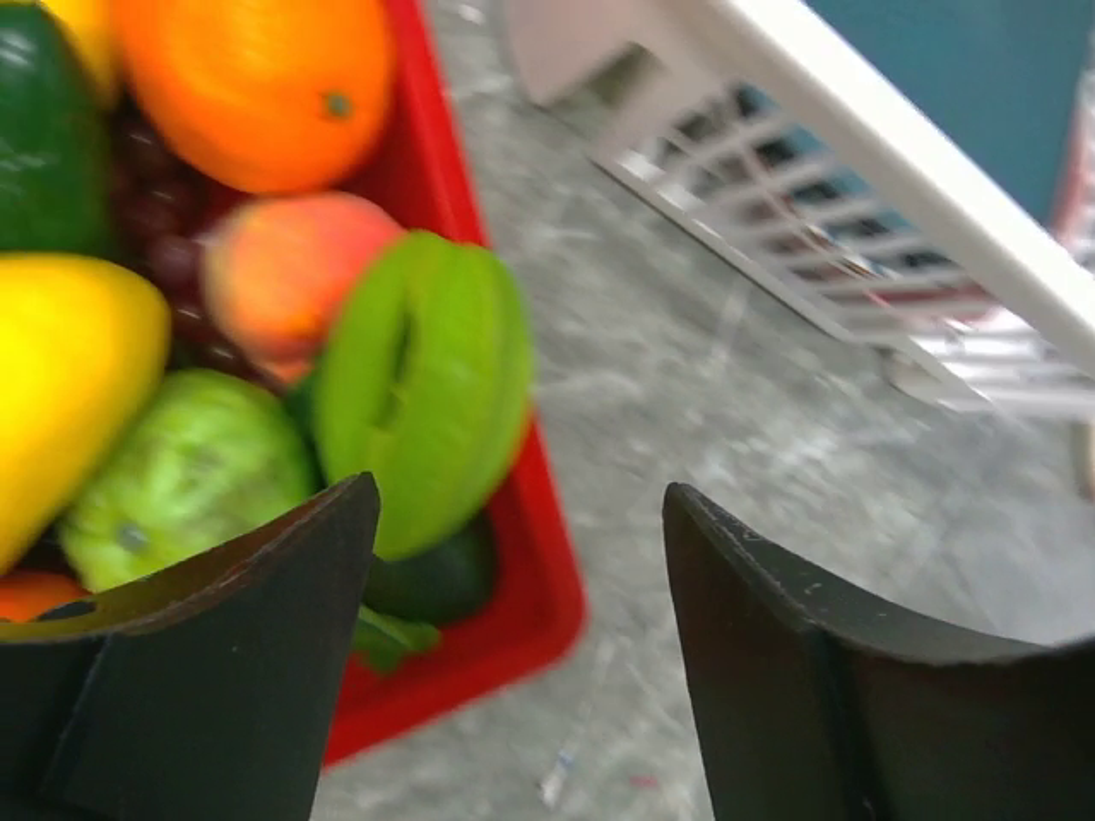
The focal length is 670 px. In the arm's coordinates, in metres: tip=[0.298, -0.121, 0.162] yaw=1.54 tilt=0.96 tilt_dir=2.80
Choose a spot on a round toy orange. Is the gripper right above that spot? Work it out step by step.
Round toy orange: at (267, 93)
Going straight down, the gripper lands at: (461, 477)
Offset right in the image ≈ -0.053 m
Offset up in the image ≈ 0.102 m
Image right, in the arm's axes = (cos(yaw), sin(yaw)) = (cos(1.54), sin(1.54)) = (0.031, 1.000)
Image up, in the arm's axes = (-sin(yaw), cos(yaw)) = (-1.000, 0.031)
Move = offset right * image right + offset up * image up = -0.053 * (0.031, 1.000) + 0.102 * (-1.000, 0.031) = (-0.104, -0.050) m
Target = tip + move = (0.298, -0.121) + (-0.104, -0.050) = (0.194, -0.171) m
Length of the move = sqrt((-0.104)^2 + (-0.050)^2) = 0.115 m
Lined up (within 0.02 m)? 0.115 >= 0.02, so no
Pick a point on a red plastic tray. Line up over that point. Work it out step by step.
Red plastic tray: at (416, 175)
Going straight down, the gripper lands at: (461, 477)
Offset right in the image ≈ -0.008 m
Offset up in the image ≈ 0.097 m
Image right, in the arm's axes = (cos(yaw), sin(yaw)) = (cos(1.54), sin(1.54)) = (0.031, 1.000)
Image up, in the arm's axes = (-sin(yaw), cos(yaw)) = (-1.000, 0.031)
Move = offset right * image right + offset up * image up = -0.008 * (0.031, 1.000) + 0.097 * (-1.000, 0.031) = (-0.097, -0.005) m
Target = tip + move = (0.298, -0.121) + (-0.097, -0.005) = (0.201, -0.126) m
Length of the move = sqrt((-0.097)^2 + (-0.005)^2) = 0.097 m
Lined up before the move (within 0.02 m)? 0.097 >= 0.02, so no
